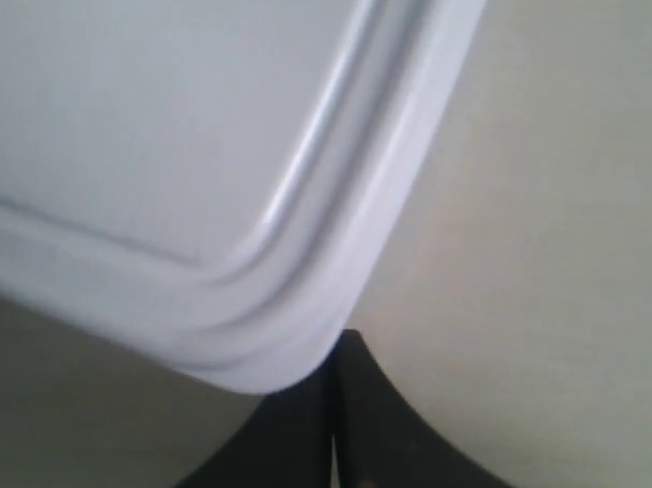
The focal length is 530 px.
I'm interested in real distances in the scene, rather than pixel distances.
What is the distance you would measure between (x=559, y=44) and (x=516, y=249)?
52mm

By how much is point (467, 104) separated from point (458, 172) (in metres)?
0.018

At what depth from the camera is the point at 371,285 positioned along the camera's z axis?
0.137 metres

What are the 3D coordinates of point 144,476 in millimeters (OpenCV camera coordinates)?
(-46, 59, 137)

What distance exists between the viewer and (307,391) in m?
0.090

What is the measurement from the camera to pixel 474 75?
135mm

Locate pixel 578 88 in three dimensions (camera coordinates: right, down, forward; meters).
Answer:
(0.061, -0.038, 0.127)

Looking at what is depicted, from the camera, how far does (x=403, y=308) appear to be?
0.134 m

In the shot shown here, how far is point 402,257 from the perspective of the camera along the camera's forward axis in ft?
0.445

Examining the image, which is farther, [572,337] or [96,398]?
[96,398]

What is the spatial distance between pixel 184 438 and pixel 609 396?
100 mm

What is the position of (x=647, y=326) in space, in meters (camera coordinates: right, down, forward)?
(0.069, 0.018, 0.116)

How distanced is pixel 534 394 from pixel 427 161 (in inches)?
2.40

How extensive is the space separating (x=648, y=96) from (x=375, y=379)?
0.302ft

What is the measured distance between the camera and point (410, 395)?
0.428 ft

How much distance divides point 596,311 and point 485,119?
0.053 metres

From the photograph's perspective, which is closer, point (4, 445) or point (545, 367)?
point (545, 367)

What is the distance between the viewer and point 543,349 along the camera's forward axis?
122mm

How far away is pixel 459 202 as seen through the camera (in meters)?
0.133

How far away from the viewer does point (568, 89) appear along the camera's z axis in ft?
0.420

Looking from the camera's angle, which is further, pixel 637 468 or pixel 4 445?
pixel 4 445
